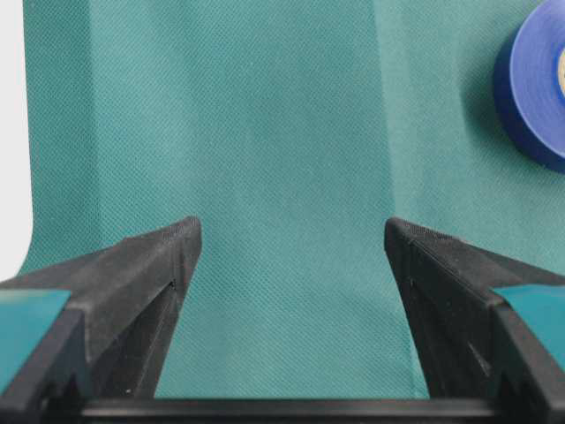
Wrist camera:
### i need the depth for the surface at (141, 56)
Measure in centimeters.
about 23.7 cm

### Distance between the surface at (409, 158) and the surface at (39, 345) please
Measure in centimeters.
about 17.7 cm

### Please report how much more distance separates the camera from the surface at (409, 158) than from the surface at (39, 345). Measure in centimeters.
about 14.4 cm

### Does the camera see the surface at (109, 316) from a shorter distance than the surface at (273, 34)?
yes

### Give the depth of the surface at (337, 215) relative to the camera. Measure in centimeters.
about 23.1 cm

